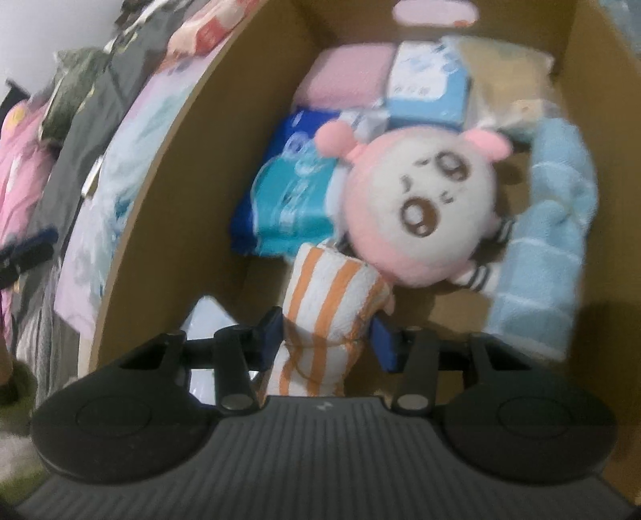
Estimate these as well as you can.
Checking: how far is the box seen at column 168, row 191 from the pink plush doll seen at column 420, row 208?
(A) 172 mm
(B) 736 mm
(C) 355 mm
-> (A)
How far would I have to move to get from the light blue towel seen at column 549, row 224 to the orange-striped white towel seen at column 333, row 308 in a straight line?
(A) 23 mm
(B) 42 mm
(C) 143 mm
(D) 78 mm
-> (C)
am i right that the orange-striped white towel seen at column 333, row 308 is further from camera than the pink plush doll seen at column 420, row 208
(A) Yes
(B) No
-> (B)
How far is the light blue towel seen at column 549, row 224 from me, looking through this camera?
(A) 508 mm
(B) 149 mm
(C) 224 mm
(D) 337 mm
-> (B)
Could you estimate how far the box seen at column 168, row 191 is from the camera?
(A) 310 mm
(B) 498 mm
(C) 798 mm
(D) 193 mm
-> (D)
